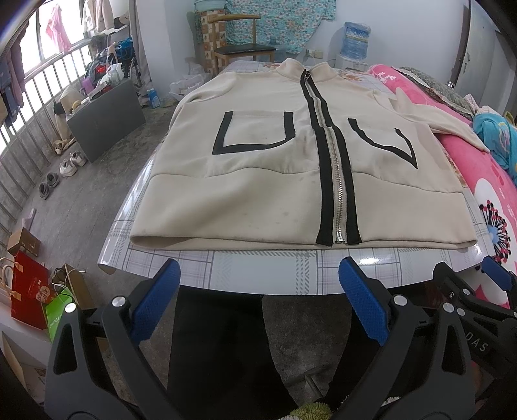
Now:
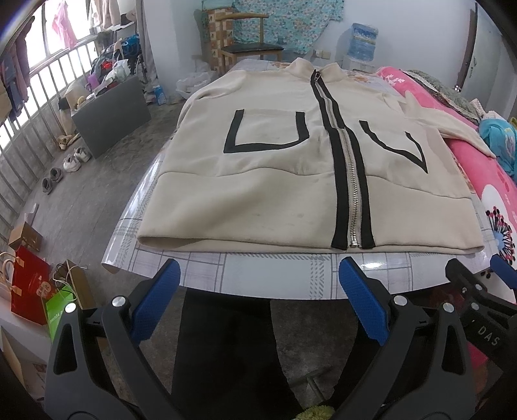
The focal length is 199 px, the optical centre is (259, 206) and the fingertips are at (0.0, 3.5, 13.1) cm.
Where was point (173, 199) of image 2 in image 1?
[164, 200]
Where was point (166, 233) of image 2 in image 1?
[156, 232]
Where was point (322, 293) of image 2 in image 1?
[308, 289]
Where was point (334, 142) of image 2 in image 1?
[320, 141]
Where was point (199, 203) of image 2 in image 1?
[189, 203]
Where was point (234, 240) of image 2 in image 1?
[221, 238]
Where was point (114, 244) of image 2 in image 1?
[108, 245]
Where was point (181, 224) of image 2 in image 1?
[171, 224]
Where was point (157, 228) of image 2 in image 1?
[148, 228]
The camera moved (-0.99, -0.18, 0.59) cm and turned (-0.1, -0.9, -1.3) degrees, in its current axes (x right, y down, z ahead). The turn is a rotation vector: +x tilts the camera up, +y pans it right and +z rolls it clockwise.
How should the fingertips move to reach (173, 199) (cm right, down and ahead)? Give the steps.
In image 1: (164, 200)
Lens distortion: small
Without the rotation = (164, 200) rotated by (0.1, 0.9, 1.3) degrees = (168, 198)
Disparity in x = 168 - 173 = -5 px, too small to triangulate
Depth: about 18.3 cm
Right of the camera: about -8.5 cm
Down from the camera: about -0.7 cm
From the fingertips = (right, down, depth) - fingertips = (-8.5, -0.7, 18.3) - (0.0, 3.5, 13.1) = (-8.5, -4.2, 5.2) cm
Would the fingertips close on that exact spot? no
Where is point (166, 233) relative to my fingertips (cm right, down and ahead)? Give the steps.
In image 1: (156, 232)
Lens distortion: too large to triangulate
Depth: about 15.5 cm
Right of the camera: about -7.9 cm
Down from the camera: about 2.3 cm
From the fingertips = (right, down, depth) - fingertips = (-7.9, 2.3, 15.5) - (0.0, 3.5, 13.1) = (-7.9, -1.2, 2.4) cm
Would the fingertips close on that exact spot? no
